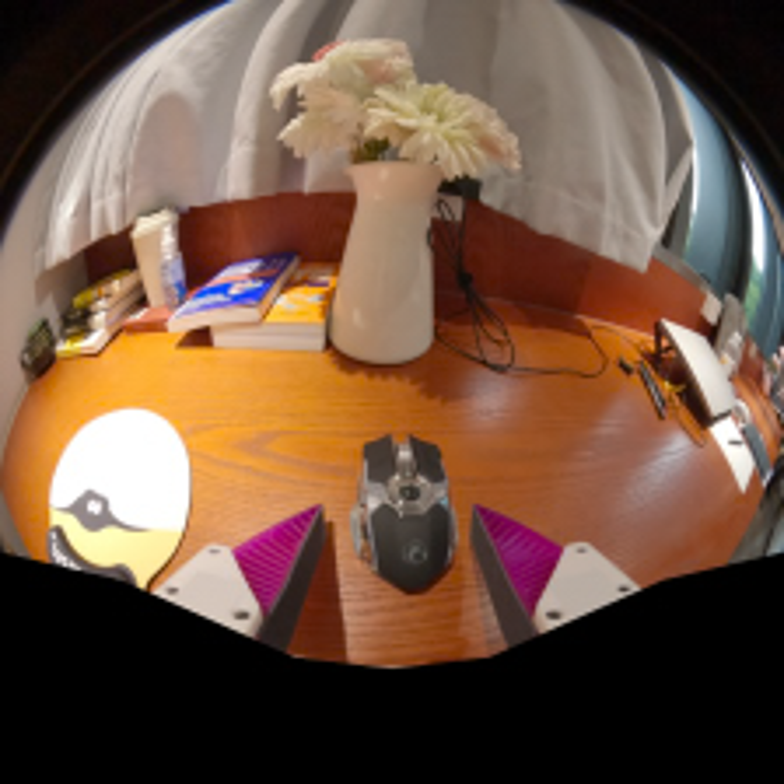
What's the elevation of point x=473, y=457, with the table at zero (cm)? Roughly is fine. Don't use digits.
zero centimetres
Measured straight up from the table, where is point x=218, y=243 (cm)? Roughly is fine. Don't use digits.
nine centimetres
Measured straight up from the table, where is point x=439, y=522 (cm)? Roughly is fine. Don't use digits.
three centimetres
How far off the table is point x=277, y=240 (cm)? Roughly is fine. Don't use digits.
nine centimetres
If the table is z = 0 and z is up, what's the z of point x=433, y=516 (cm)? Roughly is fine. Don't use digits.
three centimetres
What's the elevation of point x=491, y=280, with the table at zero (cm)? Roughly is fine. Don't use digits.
four centimetres
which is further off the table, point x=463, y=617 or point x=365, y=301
point x=365, y=301
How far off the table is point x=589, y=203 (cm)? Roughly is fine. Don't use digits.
twenty-four centimetres
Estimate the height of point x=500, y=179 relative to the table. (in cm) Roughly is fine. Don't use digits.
twenty-three centimetres
